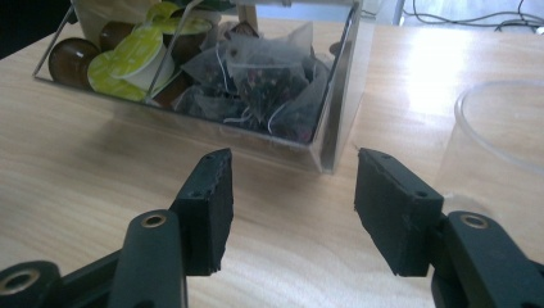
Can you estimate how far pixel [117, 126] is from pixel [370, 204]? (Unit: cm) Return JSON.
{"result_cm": 30.3}
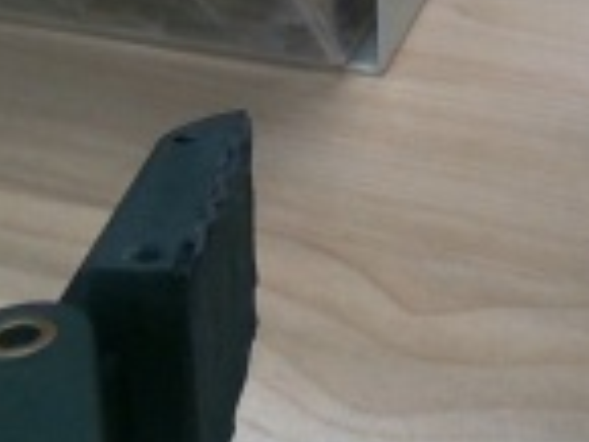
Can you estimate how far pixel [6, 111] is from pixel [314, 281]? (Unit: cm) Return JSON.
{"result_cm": 11.5}
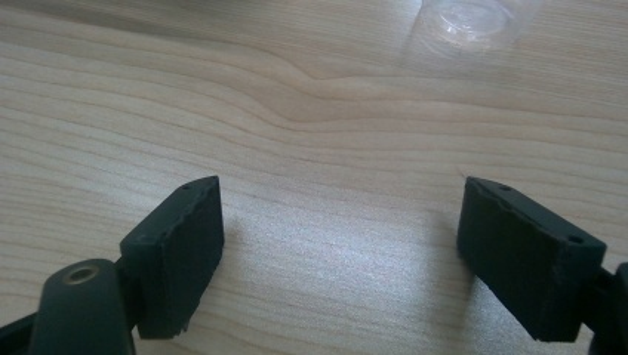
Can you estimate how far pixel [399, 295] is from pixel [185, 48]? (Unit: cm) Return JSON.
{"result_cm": 13.9}
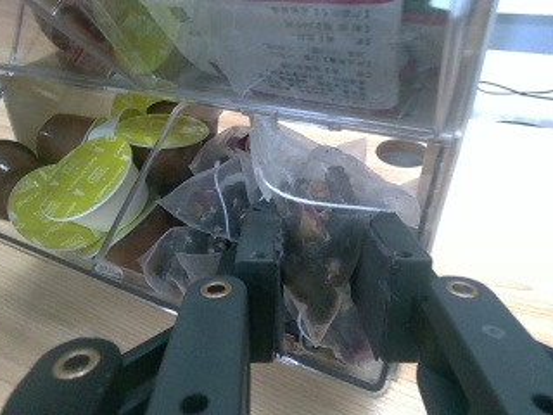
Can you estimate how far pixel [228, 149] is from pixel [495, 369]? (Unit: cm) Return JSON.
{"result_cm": 18.1}
